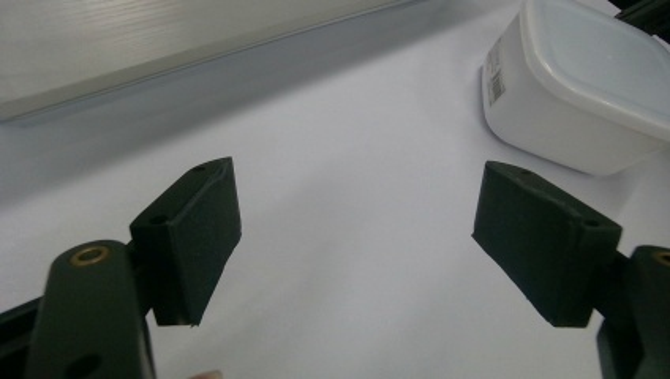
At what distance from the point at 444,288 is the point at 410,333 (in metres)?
0.03

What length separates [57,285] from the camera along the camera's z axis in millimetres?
61

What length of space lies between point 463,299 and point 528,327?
4.1 cm

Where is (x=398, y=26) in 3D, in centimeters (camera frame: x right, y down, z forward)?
(5.7, -14.2, 29.7)

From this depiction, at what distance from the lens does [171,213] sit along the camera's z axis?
0.07 meters

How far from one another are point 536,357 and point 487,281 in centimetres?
4.4

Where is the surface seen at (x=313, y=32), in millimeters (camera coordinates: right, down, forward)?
(-15, -122, 265)

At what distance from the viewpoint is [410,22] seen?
0.30 m

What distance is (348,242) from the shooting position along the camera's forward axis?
0.18m

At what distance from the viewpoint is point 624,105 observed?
0.674 feet

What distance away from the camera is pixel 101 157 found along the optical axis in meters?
0.17

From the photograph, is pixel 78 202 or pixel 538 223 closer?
pixel 538 223

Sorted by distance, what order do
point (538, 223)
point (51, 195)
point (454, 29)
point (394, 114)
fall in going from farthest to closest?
point (454, 29) > point (394, 114) > point (51, 195) > point (538, 223)

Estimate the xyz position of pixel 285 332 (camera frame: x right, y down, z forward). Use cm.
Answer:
(-2.2, 6.5, 15.4)

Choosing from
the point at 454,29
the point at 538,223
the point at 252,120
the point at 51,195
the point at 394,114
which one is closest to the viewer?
the point at 538,223

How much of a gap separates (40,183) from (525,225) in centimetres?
19.9

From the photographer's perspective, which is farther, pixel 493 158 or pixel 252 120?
pixel 493 158

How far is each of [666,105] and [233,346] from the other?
0.954 ft

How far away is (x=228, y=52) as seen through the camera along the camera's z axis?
226mm

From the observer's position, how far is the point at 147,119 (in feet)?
0.62

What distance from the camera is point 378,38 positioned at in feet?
0.92

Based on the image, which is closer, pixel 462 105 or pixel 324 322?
pixel 324 322

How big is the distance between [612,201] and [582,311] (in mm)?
241
